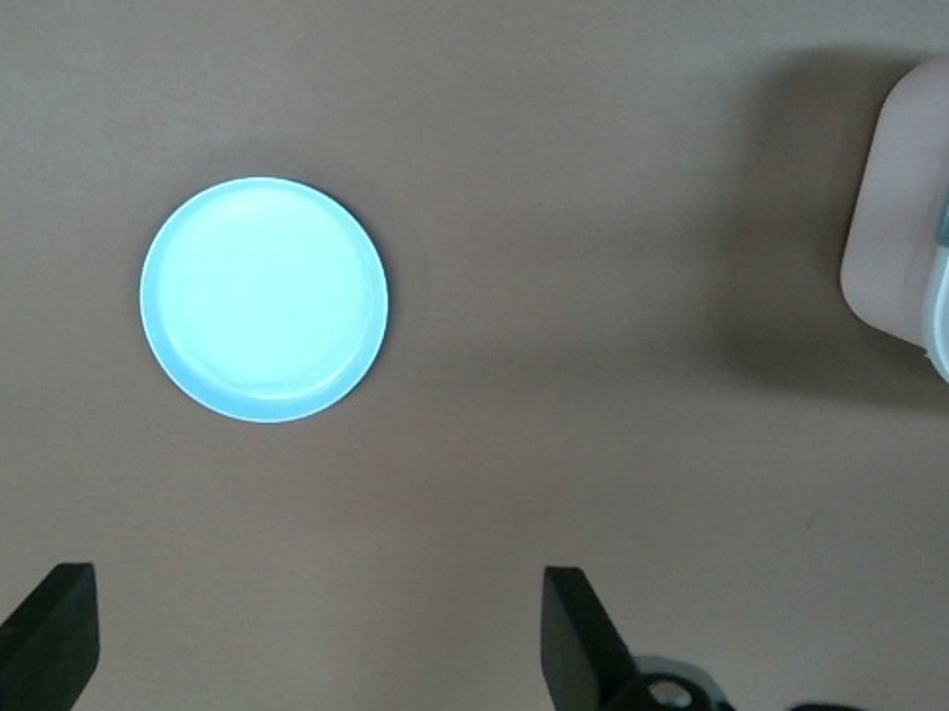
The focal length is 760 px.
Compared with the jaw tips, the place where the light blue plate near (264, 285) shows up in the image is higher.
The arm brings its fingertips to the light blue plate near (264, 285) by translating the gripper 6.9 cm to the left, 5.5 cm up and 41.8 cm forward.
